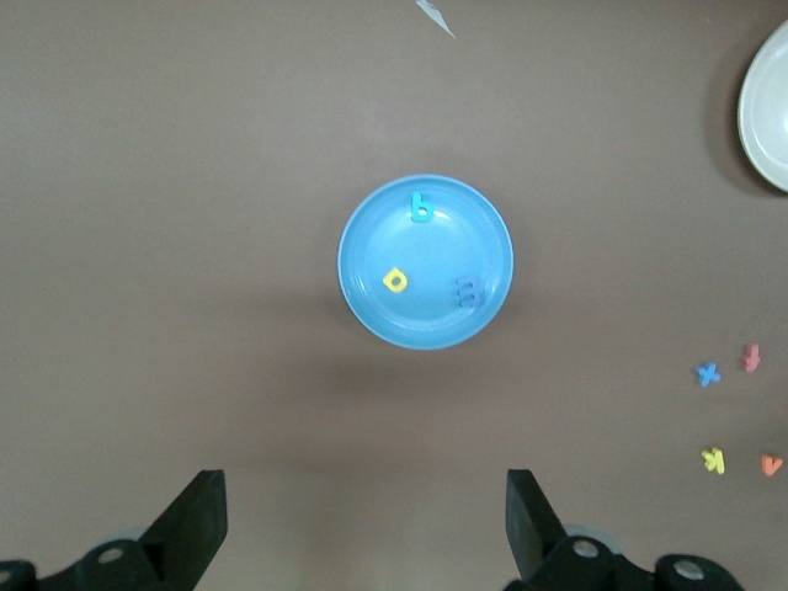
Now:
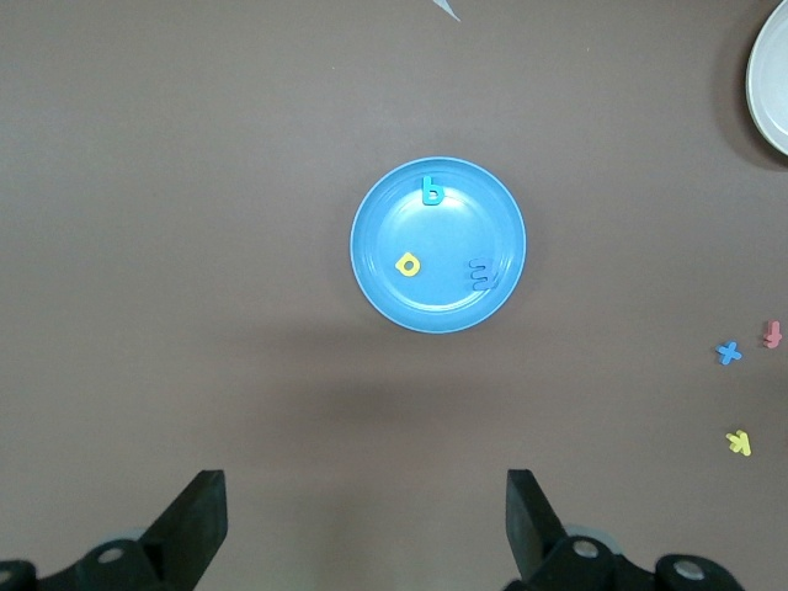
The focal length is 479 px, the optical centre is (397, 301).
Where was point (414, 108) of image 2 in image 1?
[406, 124]
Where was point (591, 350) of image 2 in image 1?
[574, 368]
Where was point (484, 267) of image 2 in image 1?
[471, 285]
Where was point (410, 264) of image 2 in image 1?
[398, 279]
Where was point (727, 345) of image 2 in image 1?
[706, 367]
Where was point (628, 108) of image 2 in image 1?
[621, 131]
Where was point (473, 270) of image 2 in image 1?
[460, 287]
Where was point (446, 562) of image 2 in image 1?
[425, 566]
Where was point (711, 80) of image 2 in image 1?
[704, 105]
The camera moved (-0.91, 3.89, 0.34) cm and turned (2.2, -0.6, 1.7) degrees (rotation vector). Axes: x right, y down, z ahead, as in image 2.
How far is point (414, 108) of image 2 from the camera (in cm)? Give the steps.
Same point in image 1: (406, 124)
Lens distortion: small
Corrected for the turn = (406, 124) rotated by (-2.2, 0.6, -1.7) degrees = (406, 144)
Parallax in y = 144 - 108 = 36 px
Pixels from centre = 144 - 301 = -157 px
Depth = (focal length · move down - pixels from centre · move ahead) / parallax = (479 · 3.89 - (-157) · 0.34) / 36 = (1863.31 - (-53.38)) / 36 = 1916.69 / 36 = 53.2 cm
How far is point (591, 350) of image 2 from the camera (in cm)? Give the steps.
Same point in image 1: (574, 368)
Lens distortion: small
Corrected for the turn = (574, 368) rotated by (-2.2, 0.6, -1.7) degrees = (583, 382)
Parallax in y = 382 - 350 = 32 px
Pixels from centre = 382 - 301 = 81 px
Depth = (focal length · move down - pixels from centre · move ahead) / parallax = (479 · 3.89 - 81 · 0.34) / 32 = (1863.31 - 27.54) / 32 = 1835.77 / 32 = 57.4 cm
